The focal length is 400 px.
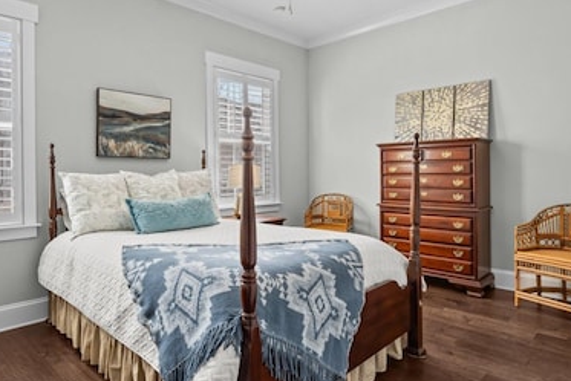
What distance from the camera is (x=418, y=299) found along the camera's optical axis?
273 centimetres

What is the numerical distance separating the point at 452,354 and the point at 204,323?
188 cm

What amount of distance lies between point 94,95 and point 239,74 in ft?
6.18

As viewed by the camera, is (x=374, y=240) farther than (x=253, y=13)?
No

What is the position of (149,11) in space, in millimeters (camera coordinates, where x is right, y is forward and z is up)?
(-1337, 3637, 1744)

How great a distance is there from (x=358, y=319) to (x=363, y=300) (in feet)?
0.35

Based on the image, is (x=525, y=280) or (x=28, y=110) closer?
(x=28, y=110)

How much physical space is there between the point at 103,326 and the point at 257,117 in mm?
3468

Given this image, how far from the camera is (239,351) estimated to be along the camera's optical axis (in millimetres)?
1513

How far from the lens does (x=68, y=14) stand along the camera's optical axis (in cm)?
303

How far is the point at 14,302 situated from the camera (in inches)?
109

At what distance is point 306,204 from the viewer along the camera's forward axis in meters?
5.67

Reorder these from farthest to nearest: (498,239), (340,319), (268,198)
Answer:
(268,198) > (498,239) > (340,319)

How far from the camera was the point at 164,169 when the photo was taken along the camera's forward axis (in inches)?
151

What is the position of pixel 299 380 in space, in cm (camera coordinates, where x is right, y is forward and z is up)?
(4, 172, -79)

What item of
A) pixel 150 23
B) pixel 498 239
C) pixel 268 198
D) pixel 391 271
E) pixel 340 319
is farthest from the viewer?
pixel 268 198

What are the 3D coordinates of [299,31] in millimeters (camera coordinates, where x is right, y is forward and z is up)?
(135, 5207, 2086)

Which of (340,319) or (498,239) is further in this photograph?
(498,239)

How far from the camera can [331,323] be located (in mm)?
1910

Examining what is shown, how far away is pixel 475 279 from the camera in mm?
4008

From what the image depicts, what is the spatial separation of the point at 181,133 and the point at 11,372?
2.52 meters

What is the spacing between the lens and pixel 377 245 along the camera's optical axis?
252cm

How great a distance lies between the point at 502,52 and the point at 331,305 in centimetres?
349
